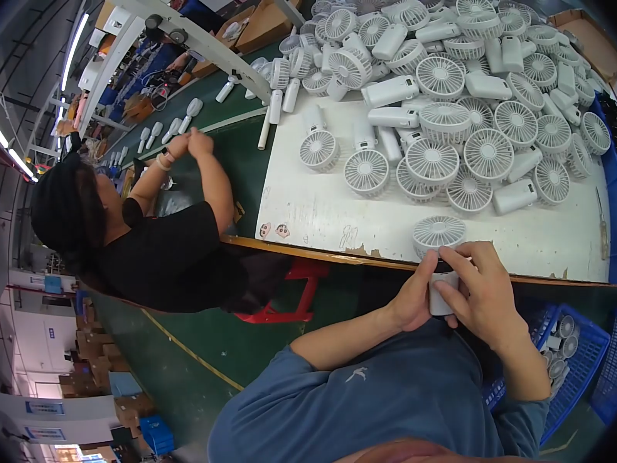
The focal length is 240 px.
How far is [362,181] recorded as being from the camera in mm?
422

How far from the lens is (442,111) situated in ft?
0.962

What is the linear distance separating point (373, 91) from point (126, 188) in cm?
160.1

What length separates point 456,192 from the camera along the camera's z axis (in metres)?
0.334

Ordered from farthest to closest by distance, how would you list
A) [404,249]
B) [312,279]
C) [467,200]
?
[312,279] → [404,249] → [467,200]

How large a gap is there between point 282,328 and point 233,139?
3.616 ft

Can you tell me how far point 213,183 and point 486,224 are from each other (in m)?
0.670

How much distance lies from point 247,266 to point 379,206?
50.8cm

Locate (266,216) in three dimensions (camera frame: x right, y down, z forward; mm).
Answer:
(-100, -36, 566)

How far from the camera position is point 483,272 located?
0.216 metres

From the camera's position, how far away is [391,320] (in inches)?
11.90

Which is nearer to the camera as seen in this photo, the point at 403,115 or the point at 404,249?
the point at 403,115

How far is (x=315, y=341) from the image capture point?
0.382 metres

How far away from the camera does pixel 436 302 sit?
11.29 inches

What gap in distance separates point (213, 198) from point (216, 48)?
39.5 centimetres

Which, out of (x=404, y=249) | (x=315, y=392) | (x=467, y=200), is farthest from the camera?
(x=404, y=249)

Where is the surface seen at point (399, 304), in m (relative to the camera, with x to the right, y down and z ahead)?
(0.122, 0.097, 0.291)

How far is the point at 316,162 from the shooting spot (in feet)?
1.568

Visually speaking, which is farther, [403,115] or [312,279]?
[312,279]

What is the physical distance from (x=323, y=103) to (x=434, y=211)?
0.372m

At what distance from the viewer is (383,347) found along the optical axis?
40.0 cm

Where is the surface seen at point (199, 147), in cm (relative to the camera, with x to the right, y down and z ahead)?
(-34.6, -26.9, 66.5)

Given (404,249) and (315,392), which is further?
(404,249)
